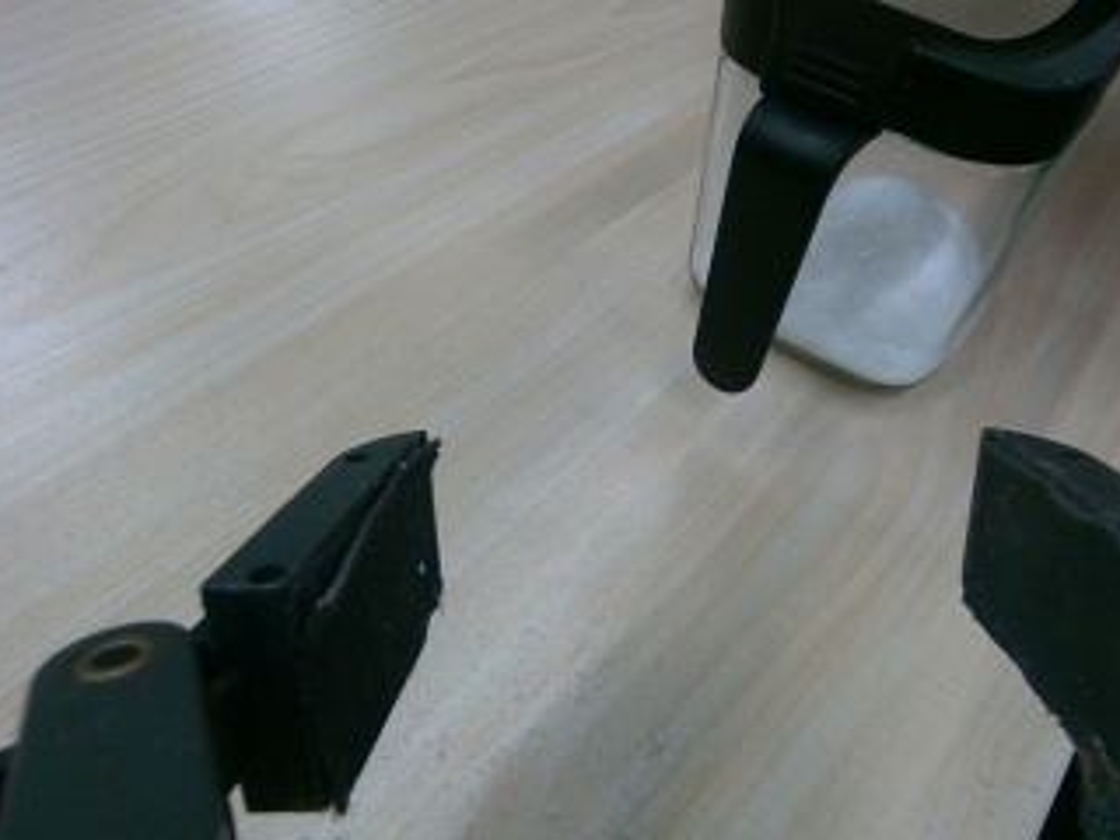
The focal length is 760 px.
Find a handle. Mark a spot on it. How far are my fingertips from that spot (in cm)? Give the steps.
Where the fingertips would meet: at (709, 470), depth ≈ 11.4 cm
Handle: at (799, 145), depth ≈ 12.7 cm
Forward = object depth - fingertip depth = 12.7 - 11.4 = 1.3 cm
Right of the fingertips ≈ 1.6 cm
Down from the fingertips ≈ -5.3 cm
Straight-line distance = √(forward² + right² + down²) = √(1.3² + 1.6² + (-5.3)²) = 5.7 cm
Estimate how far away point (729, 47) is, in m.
0.15
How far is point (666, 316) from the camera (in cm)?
20.5
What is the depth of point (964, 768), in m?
0.14
